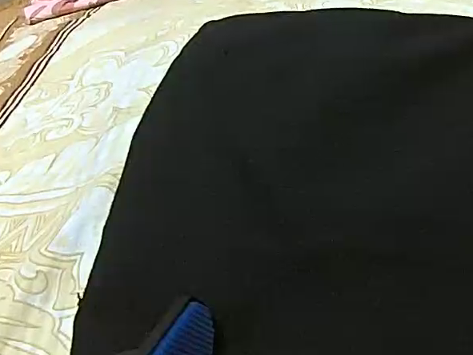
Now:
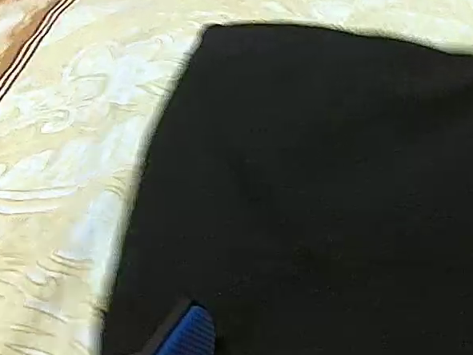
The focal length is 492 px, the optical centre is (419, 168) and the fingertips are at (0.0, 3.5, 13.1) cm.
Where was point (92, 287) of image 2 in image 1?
[80, 279]
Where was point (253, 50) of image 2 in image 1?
[247, 41]
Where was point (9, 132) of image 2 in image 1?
[15, 142]
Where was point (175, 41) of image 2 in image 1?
[178, 45]
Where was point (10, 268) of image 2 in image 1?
[5, 266]
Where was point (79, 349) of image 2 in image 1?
[61, 340]
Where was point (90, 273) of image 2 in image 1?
[78, 266]
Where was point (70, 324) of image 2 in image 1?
[57, 316]
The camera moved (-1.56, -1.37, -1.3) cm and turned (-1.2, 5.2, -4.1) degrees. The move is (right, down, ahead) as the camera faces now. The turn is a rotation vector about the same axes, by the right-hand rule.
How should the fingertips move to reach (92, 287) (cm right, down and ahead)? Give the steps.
In image 1: (80, 279)
Lens distortion: too large to triangulate
Estimated depth ~ 12.9 cm
Right of the camera ~ -10.5 cm
Down from the camera ~ 3.8 cm
Offset = (right, down, depth) - fingertips = (-10.5, 3.8, 12.9) - (0.0, 3.5, 13.1) = (-10.5, 0.3, -0.2) cm
If I closed now, would that point be between the fingertips? no
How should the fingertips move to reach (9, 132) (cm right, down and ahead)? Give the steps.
In image 1: (15, 142)
Lens distortion: too large to triangulate
Estimated depth ~ 17.8 cm
Right of the camera ~ -20.1 cm
Down from the camera ~ -1.8 cm
Offset = (right, down, depth) - fingertips = (-20.1, -1.8, 17.8) - (0.0, 3.5, 13.1) = (-20.1, -5.3, 4.7) cm
If I closed now, would that point be between the fingertips? no
